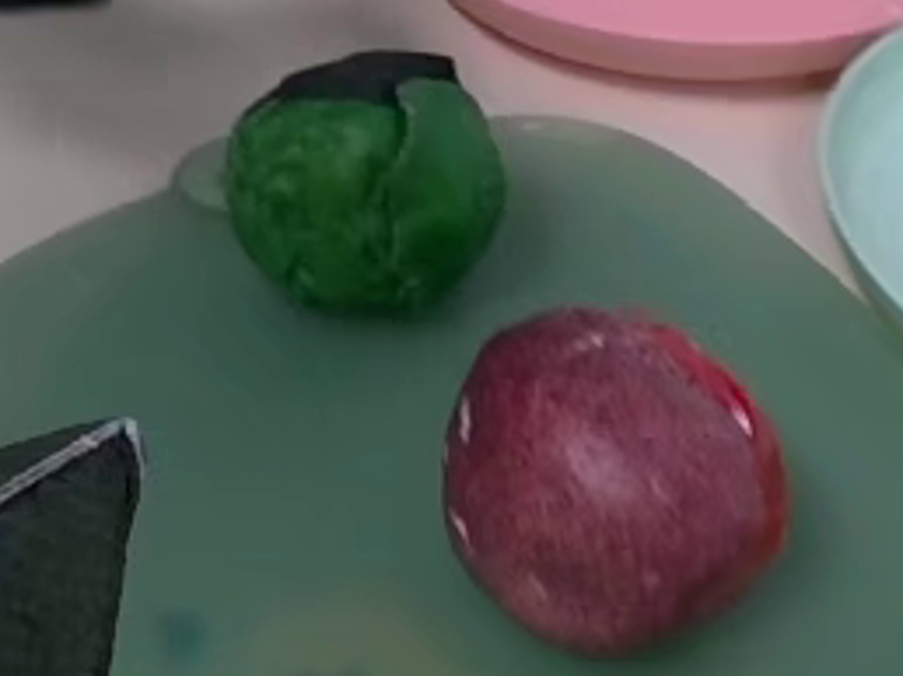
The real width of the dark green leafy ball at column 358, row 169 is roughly 5.9 centimetres.
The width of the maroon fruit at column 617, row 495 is 6.1 centimetres.
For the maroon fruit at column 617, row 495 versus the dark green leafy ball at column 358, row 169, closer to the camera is the maroon fruit.
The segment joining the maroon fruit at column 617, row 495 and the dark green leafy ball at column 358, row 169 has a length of 9.9 centimetres.
